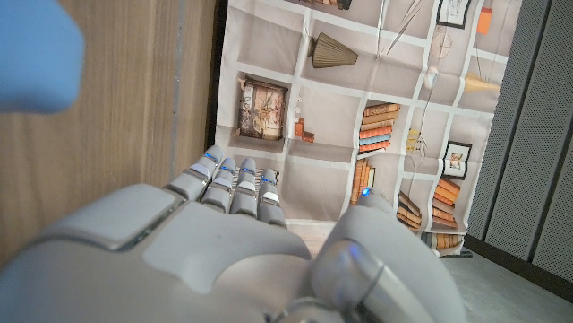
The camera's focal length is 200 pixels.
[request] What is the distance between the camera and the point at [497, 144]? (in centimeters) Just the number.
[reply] 114.6
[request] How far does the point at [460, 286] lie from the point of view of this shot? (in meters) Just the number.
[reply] 0.837
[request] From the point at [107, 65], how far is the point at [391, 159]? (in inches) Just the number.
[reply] 25.0
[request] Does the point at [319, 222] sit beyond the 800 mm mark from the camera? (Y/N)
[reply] N
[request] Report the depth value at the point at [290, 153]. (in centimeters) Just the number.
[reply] 53.6
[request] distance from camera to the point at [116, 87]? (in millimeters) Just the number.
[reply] 156
